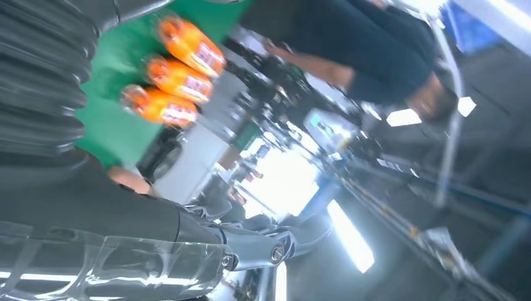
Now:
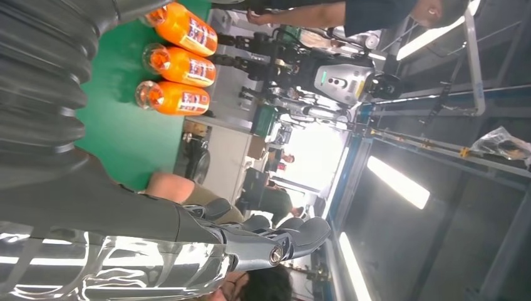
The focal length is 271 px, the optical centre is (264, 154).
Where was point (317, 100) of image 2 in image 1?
[302, 137]
